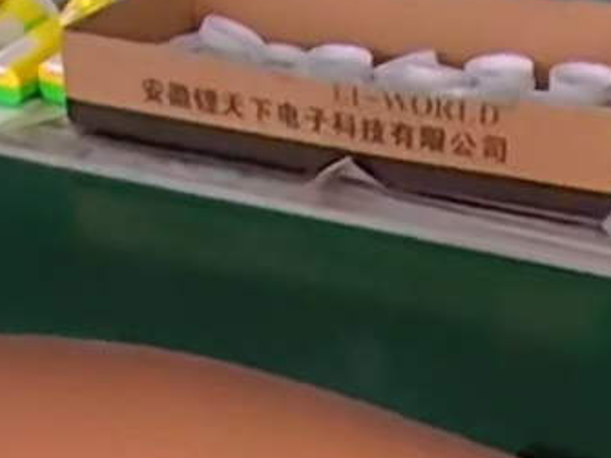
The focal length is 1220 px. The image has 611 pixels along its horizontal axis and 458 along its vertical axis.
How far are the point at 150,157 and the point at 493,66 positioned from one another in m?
0.269

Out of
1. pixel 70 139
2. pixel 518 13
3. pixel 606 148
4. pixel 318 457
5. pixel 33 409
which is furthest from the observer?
pixel 518 13

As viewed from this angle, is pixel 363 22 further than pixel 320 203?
Yes

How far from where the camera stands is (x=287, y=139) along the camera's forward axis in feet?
2.744

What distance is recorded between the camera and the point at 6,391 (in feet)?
0.852

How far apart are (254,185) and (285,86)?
0.071 meters

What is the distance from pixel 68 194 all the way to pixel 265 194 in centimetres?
17.2

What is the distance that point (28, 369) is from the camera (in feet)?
0.867

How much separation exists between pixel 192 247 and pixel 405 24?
27.4 cm

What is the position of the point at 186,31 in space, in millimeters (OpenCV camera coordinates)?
(-97, -162, 1015)

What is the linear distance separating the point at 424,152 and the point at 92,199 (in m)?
0.274

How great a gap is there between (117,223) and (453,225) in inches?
10.78

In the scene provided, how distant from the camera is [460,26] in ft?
3.397

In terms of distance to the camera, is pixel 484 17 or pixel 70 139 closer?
pixel 70 139

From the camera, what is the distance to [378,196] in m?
0.818

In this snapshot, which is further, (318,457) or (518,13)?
(518,13)

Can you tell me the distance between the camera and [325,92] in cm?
81.2

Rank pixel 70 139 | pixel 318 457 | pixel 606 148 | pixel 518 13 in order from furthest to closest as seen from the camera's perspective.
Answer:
pixel 518 13
pixel 70 139
pixel 606 148
pixel 318 457

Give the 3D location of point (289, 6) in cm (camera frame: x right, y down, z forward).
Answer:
(-1.3, -18.4, 101.5)

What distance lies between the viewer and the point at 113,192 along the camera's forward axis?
915 millimetres

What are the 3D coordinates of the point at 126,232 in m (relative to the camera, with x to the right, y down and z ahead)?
(-0.137, 0.003, 0.950)

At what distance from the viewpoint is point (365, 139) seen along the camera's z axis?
0.812m

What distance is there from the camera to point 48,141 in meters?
0.905
